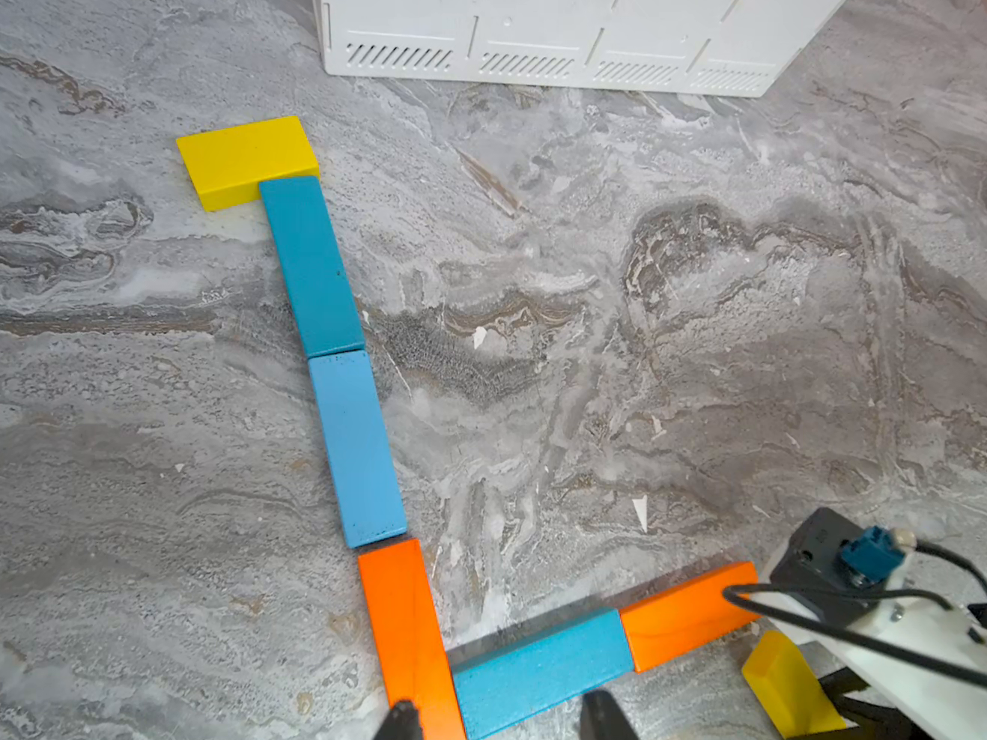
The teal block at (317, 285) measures 2.8 centimeters across.
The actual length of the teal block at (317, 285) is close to 8.9 centimeters.
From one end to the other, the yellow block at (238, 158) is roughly 5.8 centimeters.
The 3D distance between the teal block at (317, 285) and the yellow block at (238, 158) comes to 7.1 centimeters.
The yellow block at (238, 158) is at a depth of 24.8 centimeters.
